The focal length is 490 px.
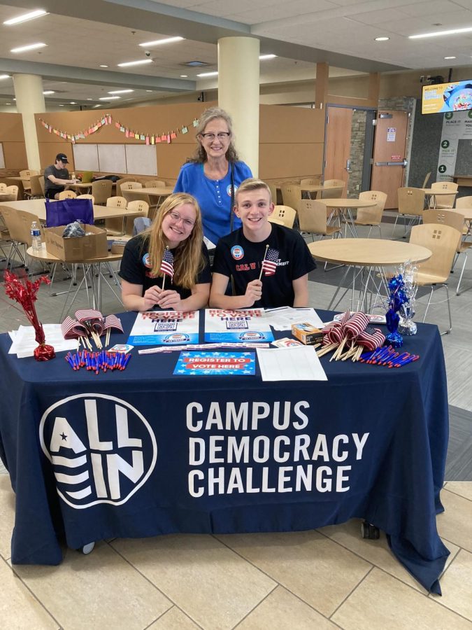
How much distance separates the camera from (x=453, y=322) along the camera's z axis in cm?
393

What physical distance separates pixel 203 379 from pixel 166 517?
53cm

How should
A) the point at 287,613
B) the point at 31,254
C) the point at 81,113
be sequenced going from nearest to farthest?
1. the point at 287,613
2. the point at 31,254
3. the point at 81,113

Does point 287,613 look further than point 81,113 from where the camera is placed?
No

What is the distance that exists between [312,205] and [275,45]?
11.3 ft

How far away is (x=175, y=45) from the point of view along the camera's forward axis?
841 centimetres

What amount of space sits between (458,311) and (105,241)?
9.73 ft

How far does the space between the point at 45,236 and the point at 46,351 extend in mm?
2253

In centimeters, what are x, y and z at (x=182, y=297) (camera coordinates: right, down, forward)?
(-24, -8, 214)

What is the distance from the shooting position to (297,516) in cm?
162

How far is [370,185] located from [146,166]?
473 cm

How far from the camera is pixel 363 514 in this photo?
1648 millimetres

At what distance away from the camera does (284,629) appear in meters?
1.40

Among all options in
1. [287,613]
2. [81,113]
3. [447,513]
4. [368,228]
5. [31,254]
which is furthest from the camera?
[81,113]

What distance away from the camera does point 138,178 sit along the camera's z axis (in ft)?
31.3

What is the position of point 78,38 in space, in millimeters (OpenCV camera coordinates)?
(-2554, -4478, 7918)

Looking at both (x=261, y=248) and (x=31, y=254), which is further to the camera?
(x=31, y=254)

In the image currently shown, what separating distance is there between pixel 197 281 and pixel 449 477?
4.45 feet

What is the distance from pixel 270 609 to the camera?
1.46 metres

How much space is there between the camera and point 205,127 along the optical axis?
7.75 feet

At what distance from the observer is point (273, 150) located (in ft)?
27.6

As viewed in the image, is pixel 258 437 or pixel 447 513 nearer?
pixel 258 437

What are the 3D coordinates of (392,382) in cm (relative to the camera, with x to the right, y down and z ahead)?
(46, 20, 144)
